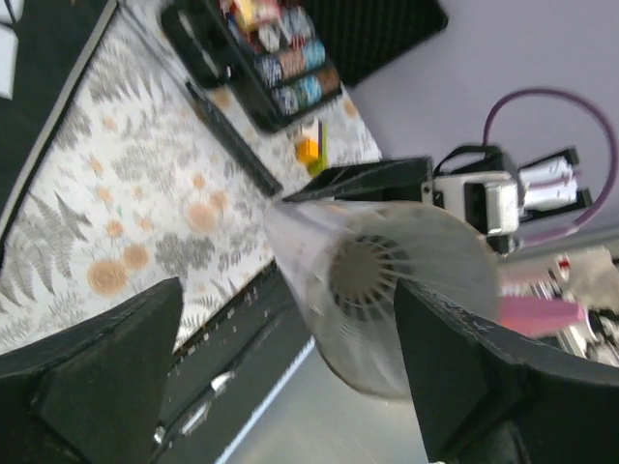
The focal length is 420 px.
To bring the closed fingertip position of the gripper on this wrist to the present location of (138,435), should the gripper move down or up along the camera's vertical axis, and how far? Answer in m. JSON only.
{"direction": "down", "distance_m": 0.031}

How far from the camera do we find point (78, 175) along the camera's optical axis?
1.504ft

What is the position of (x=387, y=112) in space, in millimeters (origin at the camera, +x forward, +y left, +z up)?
(890, -164, 253)

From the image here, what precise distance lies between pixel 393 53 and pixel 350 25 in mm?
92

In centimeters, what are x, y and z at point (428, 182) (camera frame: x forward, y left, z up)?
(35.0, -9.9, 4.1)

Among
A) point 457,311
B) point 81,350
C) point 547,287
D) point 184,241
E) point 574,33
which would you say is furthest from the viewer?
point 547,287

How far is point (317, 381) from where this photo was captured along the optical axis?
61.4cm

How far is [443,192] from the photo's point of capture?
0.359 m

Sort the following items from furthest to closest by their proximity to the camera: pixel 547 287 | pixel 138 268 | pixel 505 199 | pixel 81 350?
pixel 547 287, pixel 138 268, pixel 505 199, pixel 81 350

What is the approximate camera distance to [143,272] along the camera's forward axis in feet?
1.574

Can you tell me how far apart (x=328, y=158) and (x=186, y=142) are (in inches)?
11.71

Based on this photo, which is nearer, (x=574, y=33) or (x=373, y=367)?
(x=373, y=367)

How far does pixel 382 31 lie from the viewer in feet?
2.451

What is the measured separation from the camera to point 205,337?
51.1 cm

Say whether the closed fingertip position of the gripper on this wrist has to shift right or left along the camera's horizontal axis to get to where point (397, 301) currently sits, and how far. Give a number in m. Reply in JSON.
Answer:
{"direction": "right", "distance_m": 0.037}

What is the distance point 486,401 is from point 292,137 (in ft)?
2.220

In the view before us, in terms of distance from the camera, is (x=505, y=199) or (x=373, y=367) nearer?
(x=373, y=367)

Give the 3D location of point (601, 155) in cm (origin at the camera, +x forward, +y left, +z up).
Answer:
(74.2, -51.2, 13.5)

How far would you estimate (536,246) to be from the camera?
86.3 centimetres

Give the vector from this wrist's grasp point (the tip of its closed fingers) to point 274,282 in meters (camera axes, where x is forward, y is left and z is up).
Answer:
(0.460, 0.045, -0.054)

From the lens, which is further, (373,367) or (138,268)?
(138,268)

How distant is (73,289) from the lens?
0.423 meters

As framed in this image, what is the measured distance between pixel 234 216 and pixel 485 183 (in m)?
0.367

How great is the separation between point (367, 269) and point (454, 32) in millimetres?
738

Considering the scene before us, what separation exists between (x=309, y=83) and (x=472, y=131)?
0.351 m

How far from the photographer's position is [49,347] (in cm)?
8.1

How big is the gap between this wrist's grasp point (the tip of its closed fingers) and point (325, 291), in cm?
2.2
